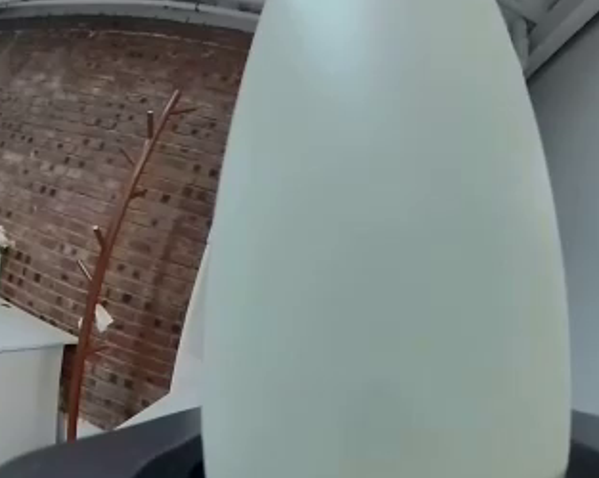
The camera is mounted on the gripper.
Question: Which lies at a shorter distance from the camera: the point at x=580, y=217 or the point at x=115, y=129?
Answer: The point at x=580, y=217, I think.

Question: Which is closer to where the photo was taken from, the point at x=169, y=289 or the point at x=178, y=379?
Answer: I'd say the point at x=178, y=379.

Question: How far off is the point at x=127, y=272 from the point at x=580, y=217?
Answer: Close to 1.96 m.

Question: From where this photo was taken, how far away is the point at x=542, y=64?
Answer: Maybe 1.18 m.

Question: Which is at less depth: the point at x=127, y=272 or the point at x=232, y=50?
Answer: The nearer one is the point at x=127, y=272.

